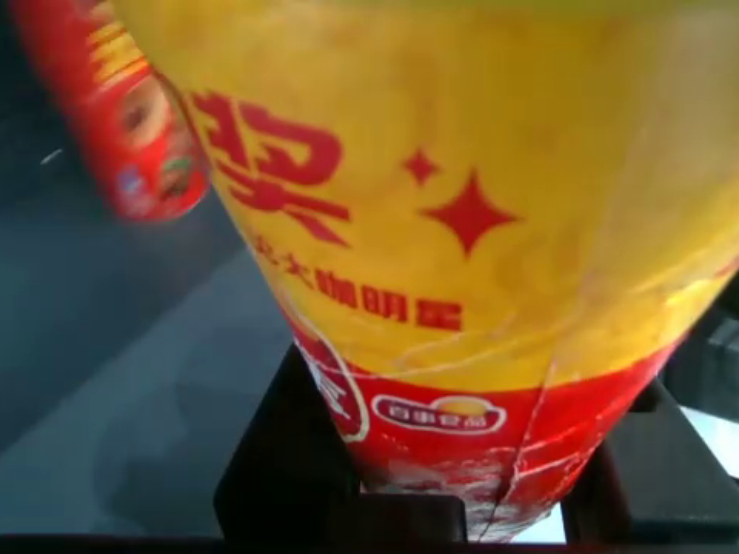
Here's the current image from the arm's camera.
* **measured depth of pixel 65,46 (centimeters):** 22
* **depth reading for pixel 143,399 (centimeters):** 26
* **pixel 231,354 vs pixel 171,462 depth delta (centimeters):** 4
